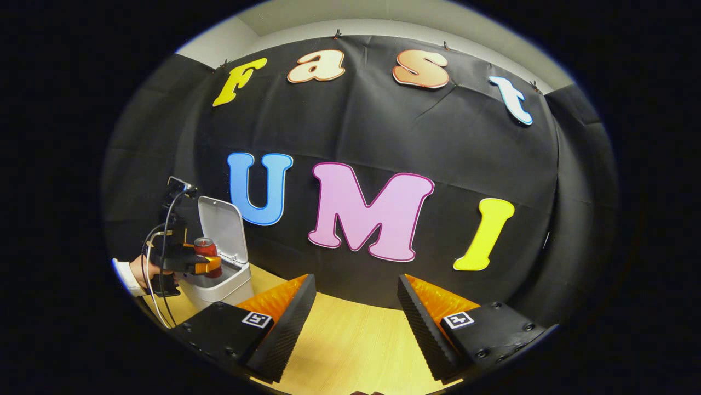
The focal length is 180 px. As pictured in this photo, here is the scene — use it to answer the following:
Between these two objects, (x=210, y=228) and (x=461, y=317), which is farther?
(x=210, y=228)

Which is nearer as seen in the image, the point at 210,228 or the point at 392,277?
the point at 210,228

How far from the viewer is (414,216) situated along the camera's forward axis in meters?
0.482

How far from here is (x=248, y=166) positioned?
56.7 cm

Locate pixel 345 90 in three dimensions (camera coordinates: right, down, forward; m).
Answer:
(-0.025, -0.416, 0.457)

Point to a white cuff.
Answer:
(133, 273)

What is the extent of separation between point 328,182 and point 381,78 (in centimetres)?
44.6

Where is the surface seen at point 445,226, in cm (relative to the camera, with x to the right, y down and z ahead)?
(27.8, 8.2, 46.7)

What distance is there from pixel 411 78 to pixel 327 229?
0.655m

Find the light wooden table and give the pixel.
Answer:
(351, 346)

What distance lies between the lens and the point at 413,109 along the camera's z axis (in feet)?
1.410

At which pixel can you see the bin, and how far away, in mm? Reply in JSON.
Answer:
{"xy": [222, 288], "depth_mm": 279}

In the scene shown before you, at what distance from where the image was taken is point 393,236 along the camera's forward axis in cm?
51.0

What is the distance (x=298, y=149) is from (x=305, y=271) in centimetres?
53.7

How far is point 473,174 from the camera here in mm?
416

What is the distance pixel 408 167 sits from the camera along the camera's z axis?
1.510 ft

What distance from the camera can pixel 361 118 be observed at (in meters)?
0.463

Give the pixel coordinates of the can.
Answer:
(205,246)

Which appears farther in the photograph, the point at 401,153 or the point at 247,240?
the point at 247,240

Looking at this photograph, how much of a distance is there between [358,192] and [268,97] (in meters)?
0.559

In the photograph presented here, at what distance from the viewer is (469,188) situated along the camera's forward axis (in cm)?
42.6
